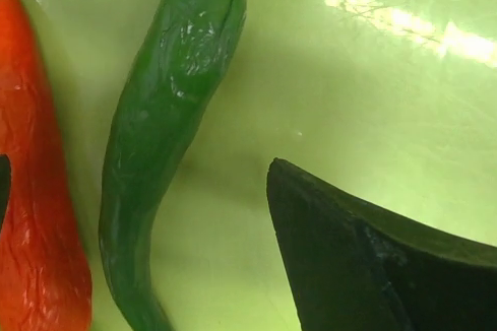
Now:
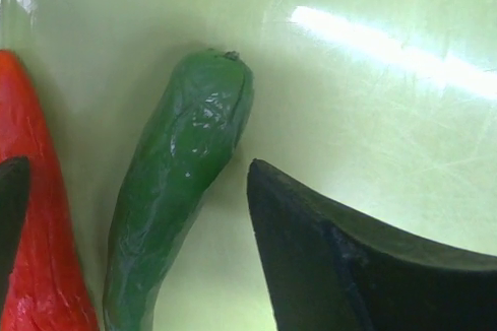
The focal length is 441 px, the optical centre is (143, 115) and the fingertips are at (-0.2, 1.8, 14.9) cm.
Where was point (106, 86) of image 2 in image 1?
[104, 26]
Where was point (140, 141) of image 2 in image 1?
[133, 64]
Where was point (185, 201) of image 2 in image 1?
[176, 120]
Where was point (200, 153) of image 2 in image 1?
[190, 69]
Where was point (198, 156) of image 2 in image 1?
[188, 72]
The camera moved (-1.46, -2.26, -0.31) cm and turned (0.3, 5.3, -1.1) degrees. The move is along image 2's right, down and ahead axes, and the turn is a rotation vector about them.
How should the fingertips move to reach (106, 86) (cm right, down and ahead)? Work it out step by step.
In image 1: (104, 26)
Lens distortion: small
Without the rotation = (104, 26) rotated by (-0.3, -5.3, 1.1) degrees = (64, 26)
Disparity in y = 26 - 86 = -60 px
Pixels from centre = 26 - 115 = -89 px
Depth = (focal length * move down - pixels from centre * move ahead) / disparity = (441 * (-2.26) - (-89) * (-0.31)) / (-60) = (-996.66 - 27.59) / (-60) = -1024.25 / (-60) = 17.1 cm
Right of the camera = (x - centre x) * depth / focal length = (106 - 143) * 17.1 / 441 = -1.4 cm
Down from the camera = (y - centre y) * depth / focal length = (86 - 115) * 17.1 / 441 = -1.1 cm
Offset = (right, down, depth) - fingertips = (-1.4, -1.1, 17.1) - (-0.2, 1.8, 14.9) = (-1.2, -2.9, 2.2) cm
Would the fingertips close on that exact spot? no
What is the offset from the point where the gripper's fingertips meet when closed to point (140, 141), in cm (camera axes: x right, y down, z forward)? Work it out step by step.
In image 1: (133, 64)
Lens distortion: small
Without the rotation = (133, 64) rotated by (-0.3, -5.3, 1.1) degrees = (93, 65)
Disparity in y = 65 - 141 = -76 px
Pixels from centre = 65 - 115 = -50 px
Depth = (focal length * move down - pixels from centre * move ahead) / disparity = (441 * (-2.26) - (-50) * (-0.31)) / (-76) = (-996.66 - 15.5) / (-76) = -1012.16 / (-76) = 13.3 cm
Right of the camera = (x - centre x) * depth / focal length = (140 - 143) * 13.3 / 441 = -0.1 cm
Down from the camera = (y - centre y) * depth / focal length = (141 - 115) * 13.3 / 441 = 0.8 cm
Offset = (right, down, depth) - fingertips = (-0.1, 0.8, 13.3) - (-0.2, 1.8, 14.9) = (0.1, -1.0, -1.6) cm
Would the fingertips close on that exact spot? no
